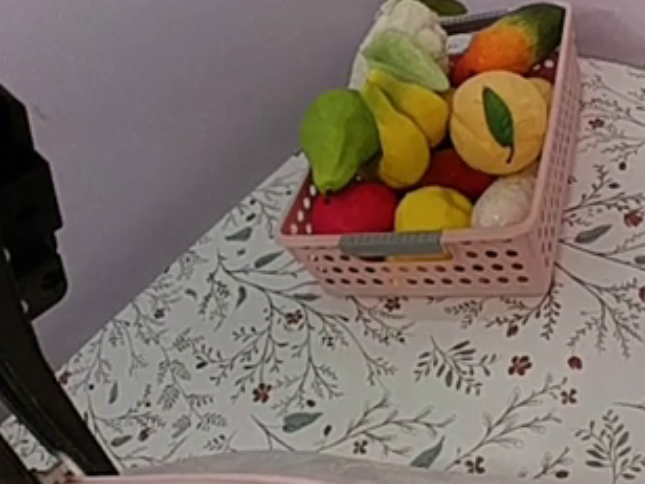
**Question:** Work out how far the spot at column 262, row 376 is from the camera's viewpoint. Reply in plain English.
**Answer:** In this image, the depth of the spot at column 262, row 376 is roughly 57.8 centimeters.

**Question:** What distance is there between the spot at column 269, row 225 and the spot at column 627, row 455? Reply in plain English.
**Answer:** The vector from the spot at column 269, row 225 to the spot at column 627, row 455 has a length of 42.9 centimeters.

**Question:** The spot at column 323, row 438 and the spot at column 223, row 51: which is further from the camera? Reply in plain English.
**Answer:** Depth comparison of the spot at column 323, row 438 and the spot at column 223, row 51: the farther is the spot at column 223, row 51.

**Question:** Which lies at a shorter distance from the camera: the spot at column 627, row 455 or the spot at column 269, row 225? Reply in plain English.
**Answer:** Comparing the spot at column 627, row 455 with the spot at column 269, row 225, the nearer to the camera is the spot at column 627, row 455.

